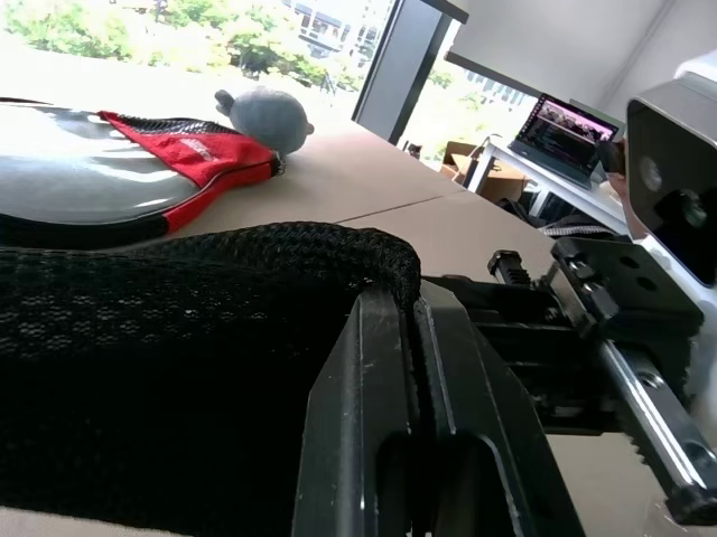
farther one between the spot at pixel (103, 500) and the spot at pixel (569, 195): spot at pixel (569, 195)
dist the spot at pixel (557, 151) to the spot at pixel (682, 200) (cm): 105.2
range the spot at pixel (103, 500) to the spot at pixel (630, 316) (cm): 12.9
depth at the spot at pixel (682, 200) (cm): 12.2
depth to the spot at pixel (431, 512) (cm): 6.3
